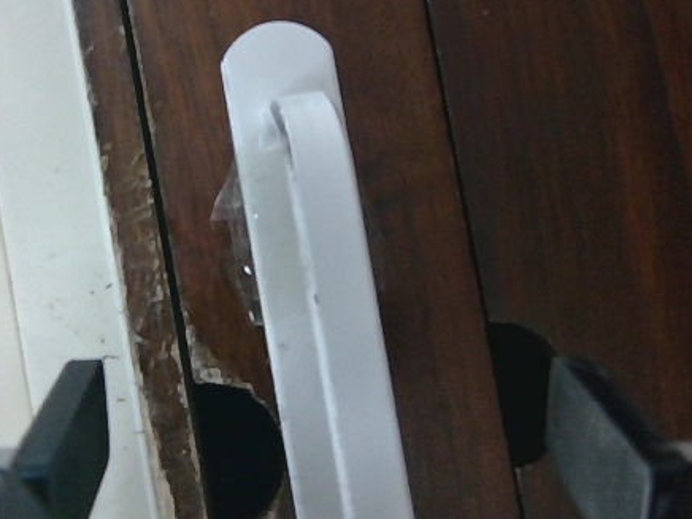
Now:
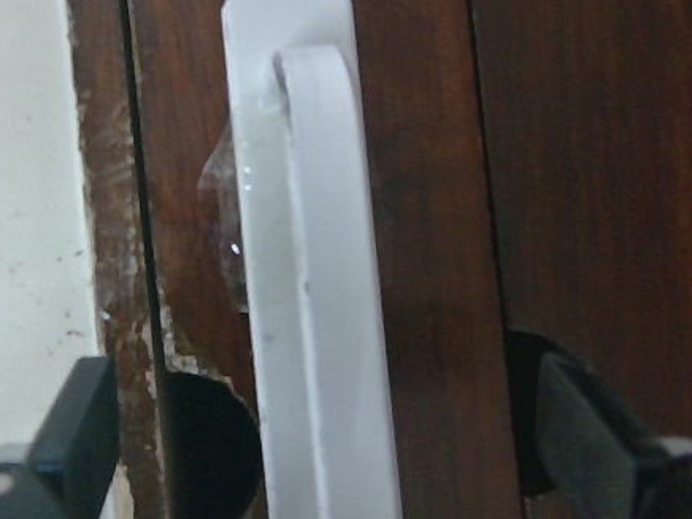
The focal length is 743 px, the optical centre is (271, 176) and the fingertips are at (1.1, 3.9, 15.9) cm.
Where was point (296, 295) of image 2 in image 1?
[307, 306]
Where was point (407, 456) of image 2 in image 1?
[410, 438]
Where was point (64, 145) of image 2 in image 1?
[90, 192]
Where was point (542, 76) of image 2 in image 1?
[500, 100]
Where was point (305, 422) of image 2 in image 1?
[322, 417]
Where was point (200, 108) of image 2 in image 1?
[208, 150]
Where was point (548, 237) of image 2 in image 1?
[517, 239]
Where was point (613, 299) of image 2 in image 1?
[577, 288]
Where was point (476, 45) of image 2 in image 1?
[442, 77]
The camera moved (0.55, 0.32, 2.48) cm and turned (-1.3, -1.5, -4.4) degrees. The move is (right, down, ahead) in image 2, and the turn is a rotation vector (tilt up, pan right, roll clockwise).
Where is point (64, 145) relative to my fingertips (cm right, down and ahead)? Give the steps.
Same point in image 1: (90, 192)
Lens distortion: small
Corrected for the turn = (90, 192) rotated by (1.3, 1.5, 4.4) degrees = (110, 162)
Parallax in x = 110 − 64 = 46 px
Pixels from centre = 110 − 271 = -161 px
Depth = (focal length × move right − pixels from centre × move ahead) / parallax = (743 × 0.55 − (-161) × 2.48) / 46 = (408.65 − (-399.28)) / 46 = 807.93 / 46 = 17.6 cm
Right of the camera = (x − centre x) × depth / focal length = (64 − 271) × 17.6 / 743 = -4.9 cm
Down from the camera = (y − centre y) × depth / focal length = (145 − 176) × 17.6 / 743 = -0.7 cm
From the fingertips = (right, down, depth) − fingertips = (-4.9, -0.7, 17.6) − (1.1, 3.9, 15.9) = (-6.0, -4.6, 1.7) cm
Would closing now pinch that exact spot? no
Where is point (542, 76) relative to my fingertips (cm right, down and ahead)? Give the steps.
Same point in image 1: (500, 100)
Lens distortion: small
Corrected for the turn = (500, 100) rotated by (1.3, 1.5, 4.4) degrees = (528, 101)
Parallax in y = 101 − 76 = 25 px
Pixels from centre = 101 − 176 = -75 px
Depth = (focal length × move down − pixels from centre × move ahead) / parallax = (743 × 0.32 − (-75) × 2.48) / 25 = (237.76 − (-186)) / 25 = 423.76 / 25 = 17.0 cm
Right of the camera = (x − centre x) × depth / focal length = (542 − 271) × 17.0 / 743 = 6.2 cm
Down from the camera = (y − centre y) × depth / focal length = (76 − 176) × 17.0 / 743 = -2.3 cm
From the fingertips = (right, down, depth) − fingertips = (6.2, -2.3, 17.0) − (1.1, 3.9, 15.9) = (5.1, -6.2, 1.1) cm
Would closing now pinch that exact spot? no
